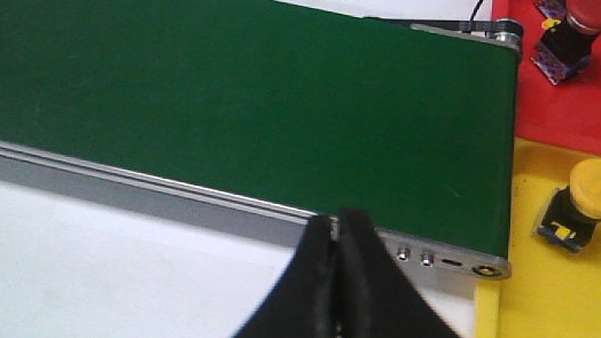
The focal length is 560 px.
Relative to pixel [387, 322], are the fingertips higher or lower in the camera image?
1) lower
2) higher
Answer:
2) higher
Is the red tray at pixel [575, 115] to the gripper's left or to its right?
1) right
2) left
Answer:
1) right
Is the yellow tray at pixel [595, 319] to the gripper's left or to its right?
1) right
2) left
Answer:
1) right
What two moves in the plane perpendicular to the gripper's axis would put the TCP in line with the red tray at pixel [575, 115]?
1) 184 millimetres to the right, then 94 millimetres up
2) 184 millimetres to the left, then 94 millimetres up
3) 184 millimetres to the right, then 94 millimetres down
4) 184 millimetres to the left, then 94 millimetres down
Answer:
3) 184 millimetres to the right, then 94 millimetres down
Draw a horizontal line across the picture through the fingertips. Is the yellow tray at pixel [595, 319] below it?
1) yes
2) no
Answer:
1) yes
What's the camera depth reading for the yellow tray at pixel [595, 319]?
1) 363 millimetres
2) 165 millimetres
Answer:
1) 363 millimetres
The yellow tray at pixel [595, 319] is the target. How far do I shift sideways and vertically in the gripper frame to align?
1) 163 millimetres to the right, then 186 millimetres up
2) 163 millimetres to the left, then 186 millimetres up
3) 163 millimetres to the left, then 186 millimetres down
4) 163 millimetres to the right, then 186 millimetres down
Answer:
4) 163 millimetres to the right, then 186 millimetres down
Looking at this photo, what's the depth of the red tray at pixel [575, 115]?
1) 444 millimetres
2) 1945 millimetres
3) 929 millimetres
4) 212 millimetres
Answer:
1) 444 millimetres
